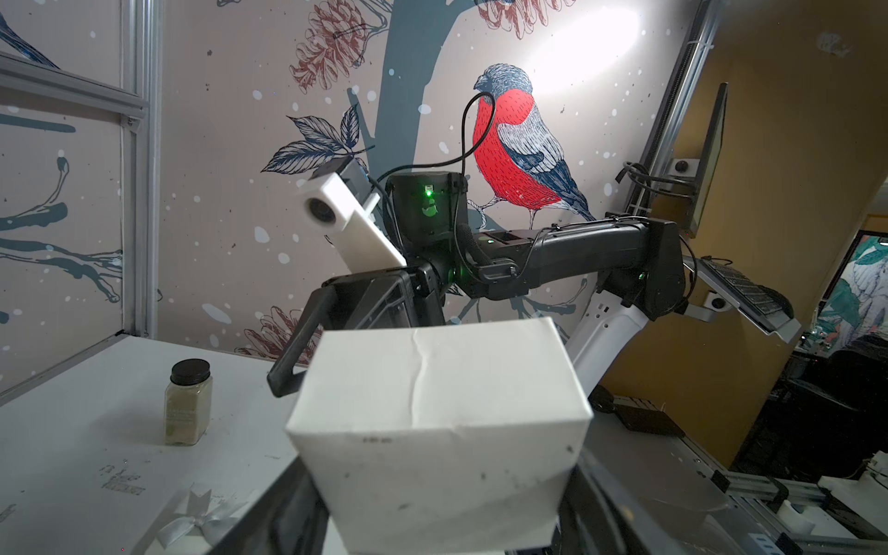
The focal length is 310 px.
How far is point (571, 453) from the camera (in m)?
0.073
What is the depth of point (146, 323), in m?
0.673
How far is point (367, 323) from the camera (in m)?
0.195
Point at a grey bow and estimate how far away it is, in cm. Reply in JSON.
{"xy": [214, 523], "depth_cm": 32.5}
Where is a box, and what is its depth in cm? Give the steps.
Position in the image: (439, 422)
Opposite edges: (296, 448), (586, 430)
Size in the image = √((586 - 296)² + (448 - 430)²) = 291 px
Actual size ≈ 6.5 cm
Depth = focal length · actual size / size in the image = 310 · 6.5 / 291 = 6.9 cm
